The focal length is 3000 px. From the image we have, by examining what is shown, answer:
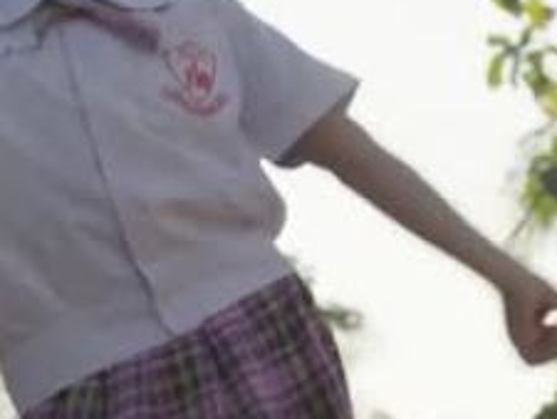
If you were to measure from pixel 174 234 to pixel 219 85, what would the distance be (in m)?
0.21

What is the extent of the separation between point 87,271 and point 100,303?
3cm

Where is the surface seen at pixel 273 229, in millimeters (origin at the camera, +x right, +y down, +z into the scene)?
(-5, 19, 2922)

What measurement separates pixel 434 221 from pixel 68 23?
0.44 metres

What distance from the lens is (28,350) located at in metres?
2.81

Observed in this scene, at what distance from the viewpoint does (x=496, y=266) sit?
3006 mm

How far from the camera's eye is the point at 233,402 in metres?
2.76

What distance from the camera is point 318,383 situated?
9.35ft

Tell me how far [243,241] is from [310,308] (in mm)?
97

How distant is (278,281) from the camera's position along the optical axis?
2886mm

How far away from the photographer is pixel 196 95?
2.92m

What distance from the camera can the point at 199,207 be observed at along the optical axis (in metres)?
2.84

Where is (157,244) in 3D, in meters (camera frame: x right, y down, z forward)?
(-0.11, 0.03, 2.80)

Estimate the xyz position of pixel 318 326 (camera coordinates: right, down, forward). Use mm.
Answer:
(38, 112, 2907)

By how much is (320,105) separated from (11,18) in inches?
14.3

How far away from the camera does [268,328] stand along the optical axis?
2.84 metres

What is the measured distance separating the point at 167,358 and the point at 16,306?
149 millimetres

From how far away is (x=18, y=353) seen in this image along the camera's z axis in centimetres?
281
